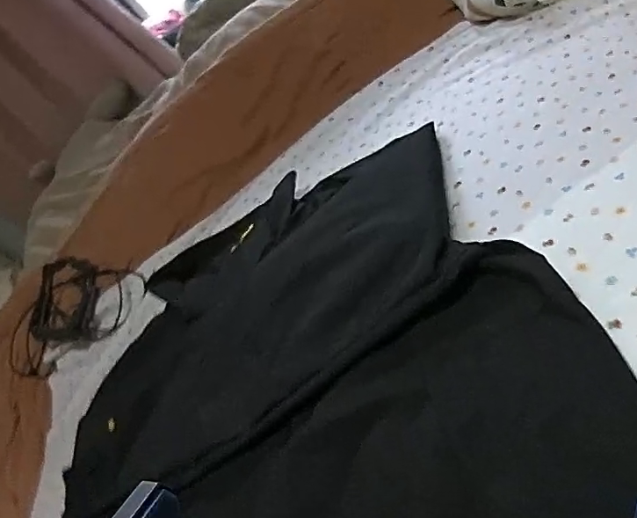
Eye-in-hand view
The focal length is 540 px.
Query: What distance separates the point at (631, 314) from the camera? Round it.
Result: 0.24m
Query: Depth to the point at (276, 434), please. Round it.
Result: 0.37m
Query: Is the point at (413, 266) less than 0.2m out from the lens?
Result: No
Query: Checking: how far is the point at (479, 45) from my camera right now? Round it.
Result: 0.60m
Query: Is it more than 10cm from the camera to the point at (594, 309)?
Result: Yes
